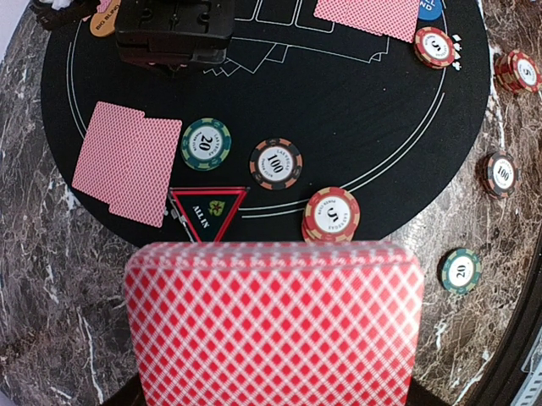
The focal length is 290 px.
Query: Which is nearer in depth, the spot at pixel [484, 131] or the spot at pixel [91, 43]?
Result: The spot at pixel [484, 131]
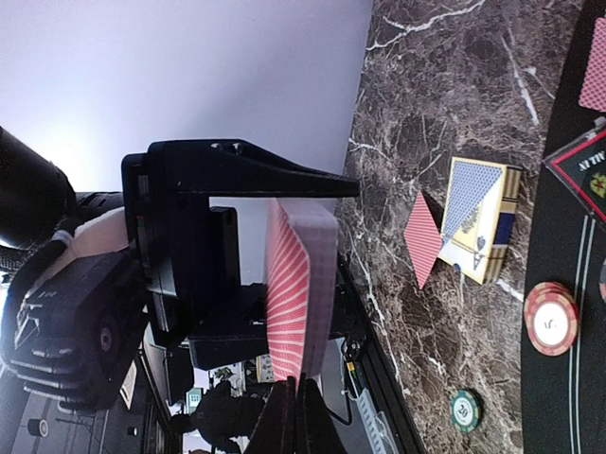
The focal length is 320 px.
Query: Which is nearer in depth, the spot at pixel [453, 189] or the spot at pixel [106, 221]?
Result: The spot at pixel [106, 221]
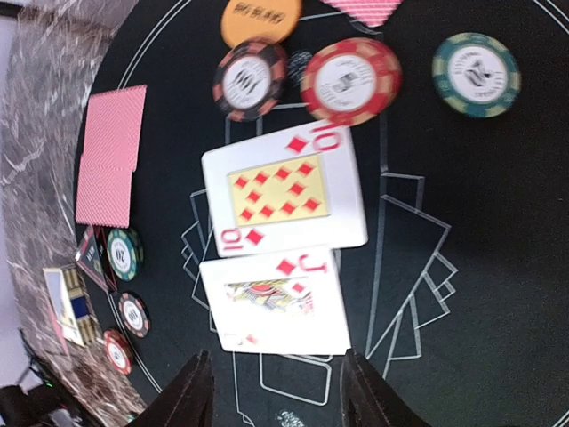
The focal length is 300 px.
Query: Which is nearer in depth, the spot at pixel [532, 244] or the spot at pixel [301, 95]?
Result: The spot at pixel [532, 244]
